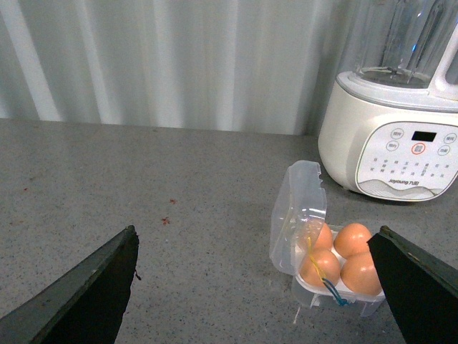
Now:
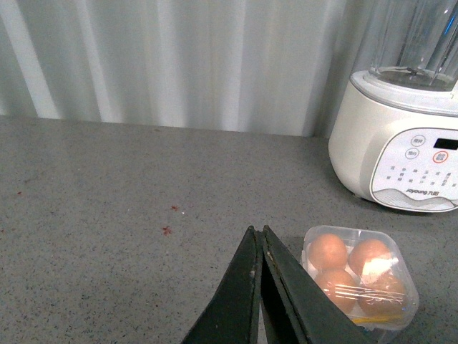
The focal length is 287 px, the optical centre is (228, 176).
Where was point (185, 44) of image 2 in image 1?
[181, 48]
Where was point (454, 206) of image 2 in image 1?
[434, 195]
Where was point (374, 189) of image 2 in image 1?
[359, 180]
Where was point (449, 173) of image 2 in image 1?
[427, 164]
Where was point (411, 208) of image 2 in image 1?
[395, 197]
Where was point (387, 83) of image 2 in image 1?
[370, 82]
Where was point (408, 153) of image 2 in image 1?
[388, 145]
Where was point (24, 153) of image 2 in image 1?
[28, 152]
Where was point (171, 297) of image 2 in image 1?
[171, 279]
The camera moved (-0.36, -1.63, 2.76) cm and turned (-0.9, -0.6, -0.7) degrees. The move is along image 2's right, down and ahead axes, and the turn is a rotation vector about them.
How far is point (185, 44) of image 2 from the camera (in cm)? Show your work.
In image 1: (181, 48)
Lens distortion: small
Without the rotation = (181, 48) rotated by (0.9, 0.6, 0.7) degrees = (185, 42)
Shift in y = 42 - 44 = -2 px, too small to triangulate
Depth ≈ 58.0 cm
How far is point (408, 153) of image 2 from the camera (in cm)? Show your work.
In image 1: (388, 145)
Lens distortion: small
Without the rotation = (388, 145) rotated by (0.9, 0.6, 0.7) degrees = (393, 142)
Shift in x = 393 - 408 = -15 px
Pixels from centre = 393 - 228 = 165 px
Depth = (focal length * move right - pixels from centre * move ahead) / shift = (287 * (-0.36) - 165 * 2.76) / (-15) = (-103.32 - 455.4) / (-15) = -558.72 / (-15) = 37.2 cm
